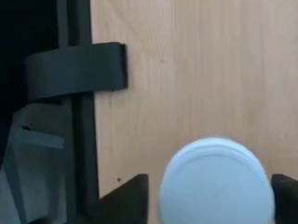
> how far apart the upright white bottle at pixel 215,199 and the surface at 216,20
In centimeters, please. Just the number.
11.5
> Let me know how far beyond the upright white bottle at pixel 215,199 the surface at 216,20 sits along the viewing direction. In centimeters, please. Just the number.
8.5
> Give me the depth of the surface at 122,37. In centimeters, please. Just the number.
18.1
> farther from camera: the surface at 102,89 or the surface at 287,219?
surface at 102,89
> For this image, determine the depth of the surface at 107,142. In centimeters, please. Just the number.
18.4
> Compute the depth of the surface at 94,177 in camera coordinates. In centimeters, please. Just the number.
18.2
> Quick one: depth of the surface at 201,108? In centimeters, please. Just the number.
17.1
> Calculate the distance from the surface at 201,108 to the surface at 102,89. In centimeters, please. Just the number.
5.8
